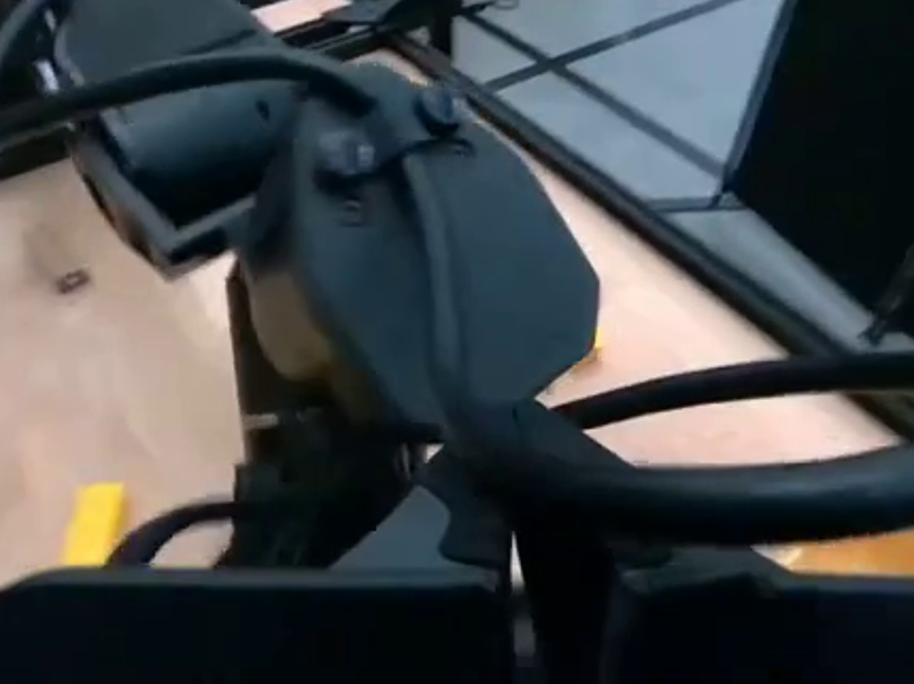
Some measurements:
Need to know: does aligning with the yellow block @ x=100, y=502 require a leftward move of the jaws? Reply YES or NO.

YES

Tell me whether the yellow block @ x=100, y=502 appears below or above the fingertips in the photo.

below

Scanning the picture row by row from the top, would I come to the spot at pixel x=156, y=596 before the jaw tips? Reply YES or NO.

NO

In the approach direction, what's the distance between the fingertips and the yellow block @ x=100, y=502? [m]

0.218

